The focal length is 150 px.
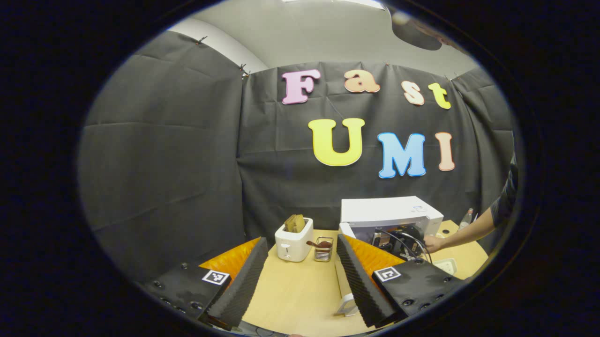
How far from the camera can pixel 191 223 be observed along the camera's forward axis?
537 mm

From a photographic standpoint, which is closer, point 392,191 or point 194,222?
point 194,222

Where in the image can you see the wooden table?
[295,295]

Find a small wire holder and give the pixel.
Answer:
(322,250)

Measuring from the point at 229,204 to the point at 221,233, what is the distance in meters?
0.210

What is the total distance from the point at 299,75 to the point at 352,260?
1.235 meters

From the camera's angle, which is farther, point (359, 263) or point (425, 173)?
point (425, 173)

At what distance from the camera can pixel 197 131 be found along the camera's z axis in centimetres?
62.1

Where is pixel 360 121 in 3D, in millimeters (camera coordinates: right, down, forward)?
(373, -351, 831)

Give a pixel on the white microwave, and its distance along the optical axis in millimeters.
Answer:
[388, 213], 486 millimeters

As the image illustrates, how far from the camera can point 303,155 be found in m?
0.881

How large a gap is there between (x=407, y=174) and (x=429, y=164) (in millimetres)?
206

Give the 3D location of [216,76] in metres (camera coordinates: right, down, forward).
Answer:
(-0.565, -0.730, 0.691)

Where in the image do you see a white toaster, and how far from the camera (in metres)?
[294,244], 0.530 metres

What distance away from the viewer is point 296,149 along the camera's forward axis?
89.7 cm

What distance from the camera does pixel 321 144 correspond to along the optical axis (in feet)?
2.853

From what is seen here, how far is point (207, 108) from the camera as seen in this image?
2.217 feet

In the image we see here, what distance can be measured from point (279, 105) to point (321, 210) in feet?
2.746

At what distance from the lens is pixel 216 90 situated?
0.720 meters

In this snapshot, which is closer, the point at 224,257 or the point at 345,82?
the point at 224,257

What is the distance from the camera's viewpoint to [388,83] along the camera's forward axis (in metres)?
0.782

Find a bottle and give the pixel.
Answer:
(466, 217)
